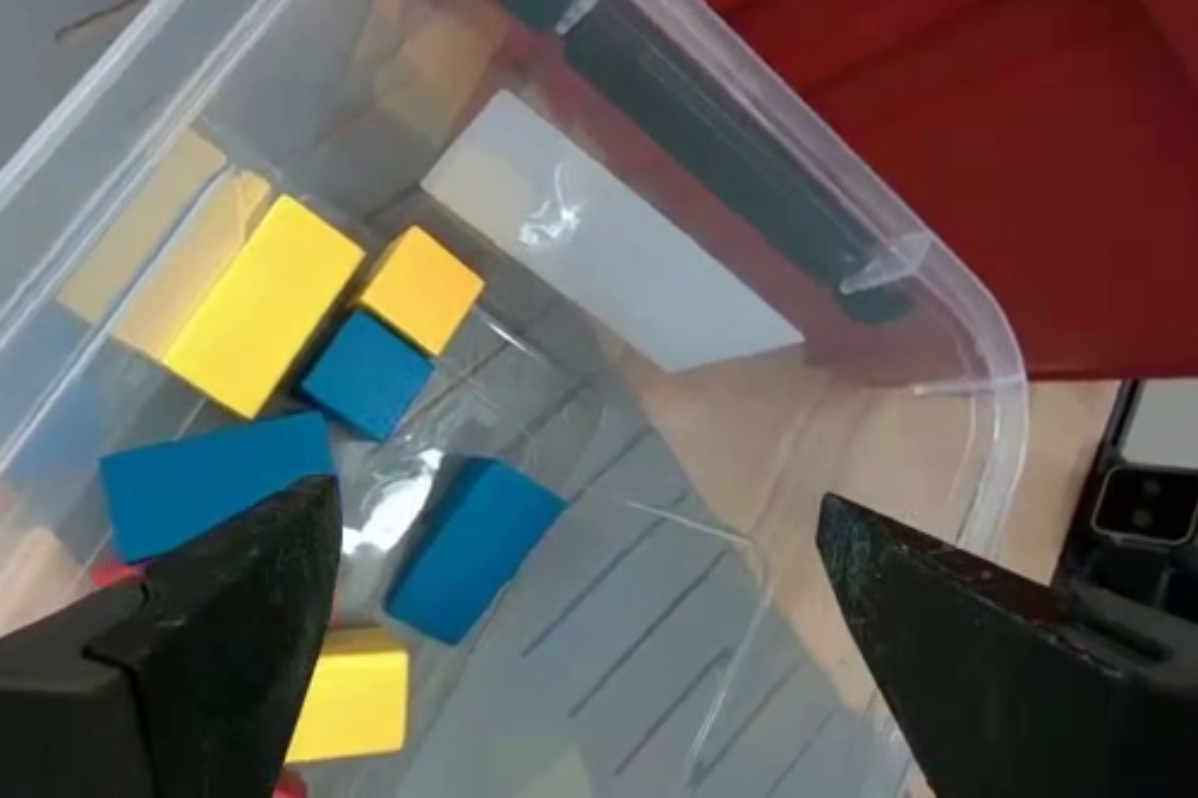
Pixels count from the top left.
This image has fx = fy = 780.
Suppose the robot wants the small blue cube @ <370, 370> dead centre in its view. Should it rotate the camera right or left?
left
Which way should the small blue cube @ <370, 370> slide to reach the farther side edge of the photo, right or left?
right
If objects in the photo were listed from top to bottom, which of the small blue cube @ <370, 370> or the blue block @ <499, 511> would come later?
the blue block
